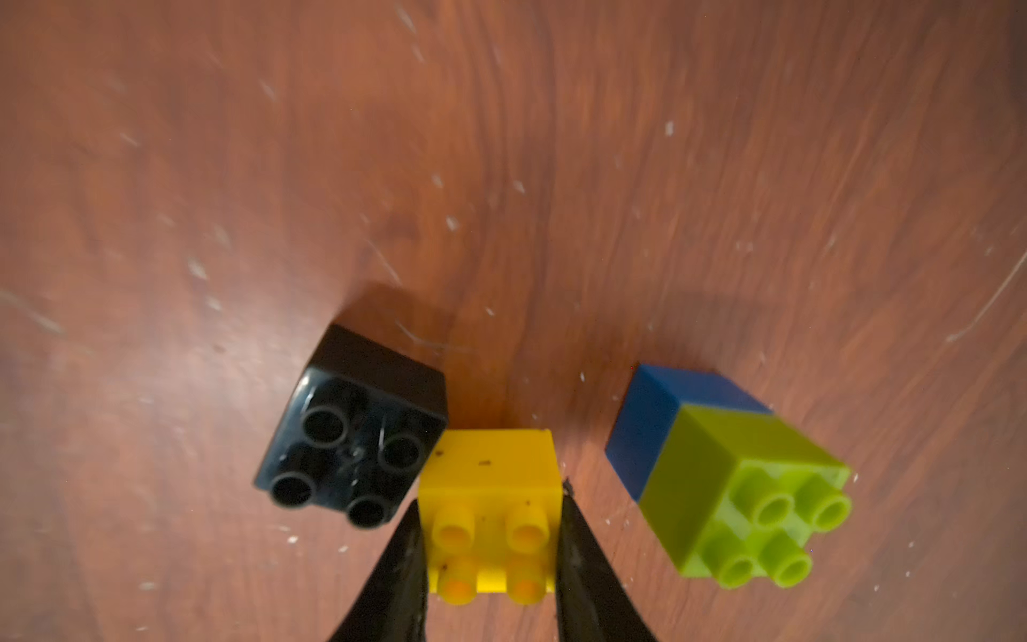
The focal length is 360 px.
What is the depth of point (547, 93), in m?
0.077
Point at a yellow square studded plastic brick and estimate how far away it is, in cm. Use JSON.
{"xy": [489, 473], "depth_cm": 8.1}
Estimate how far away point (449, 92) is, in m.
0.074
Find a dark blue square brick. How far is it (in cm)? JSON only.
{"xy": [650, 422], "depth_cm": 9.8}
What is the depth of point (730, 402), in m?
0.097
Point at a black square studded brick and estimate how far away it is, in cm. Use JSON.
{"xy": [355, 428], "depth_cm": 7.4}
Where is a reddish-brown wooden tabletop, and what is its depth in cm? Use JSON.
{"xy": [501, 166], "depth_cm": 8.1}
